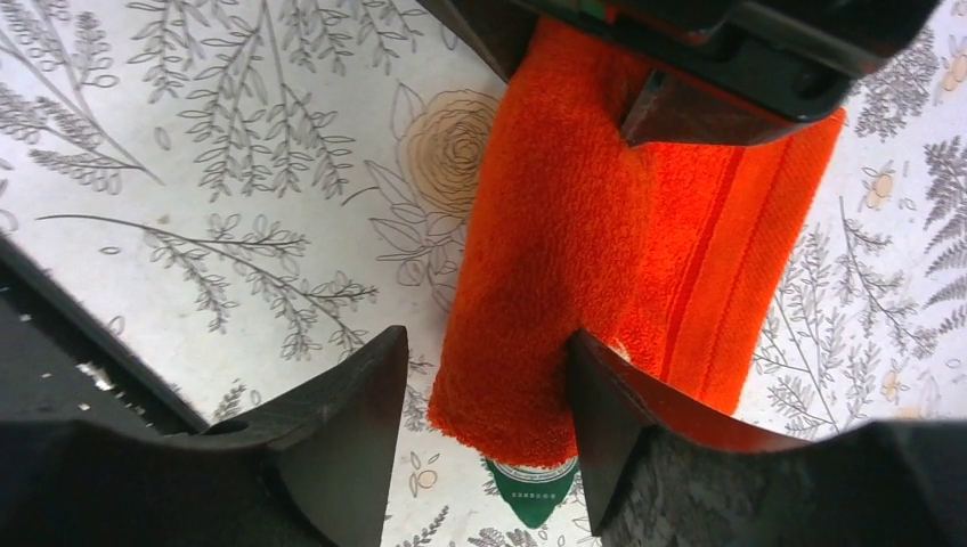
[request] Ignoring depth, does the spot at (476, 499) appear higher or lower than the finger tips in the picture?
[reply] lower
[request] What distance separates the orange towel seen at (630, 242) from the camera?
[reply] 0.132 metres
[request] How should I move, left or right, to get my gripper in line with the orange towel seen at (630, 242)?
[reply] right
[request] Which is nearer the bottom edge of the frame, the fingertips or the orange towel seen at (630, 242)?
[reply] the fingertips
